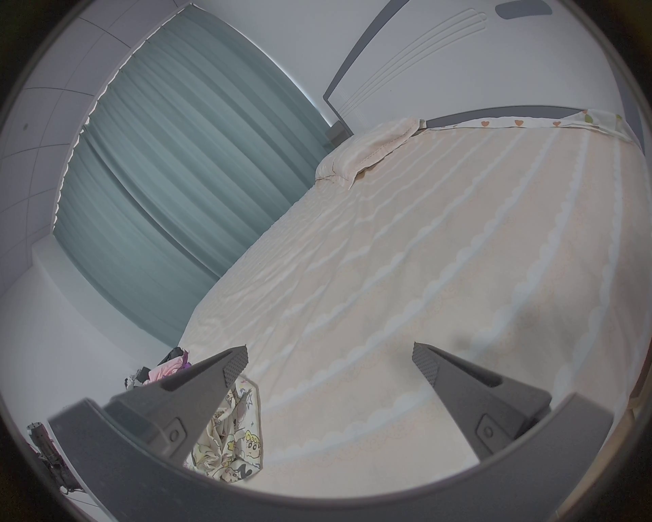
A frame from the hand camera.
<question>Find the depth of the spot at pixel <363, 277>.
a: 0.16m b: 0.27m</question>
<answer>b</answer>
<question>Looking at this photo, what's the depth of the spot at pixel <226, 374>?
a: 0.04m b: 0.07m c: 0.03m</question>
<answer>b</answer>
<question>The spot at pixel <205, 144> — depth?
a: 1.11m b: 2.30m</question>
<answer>a</answer>
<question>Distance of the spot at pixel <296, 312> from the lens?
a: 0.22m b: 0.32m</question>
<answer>b</answer>
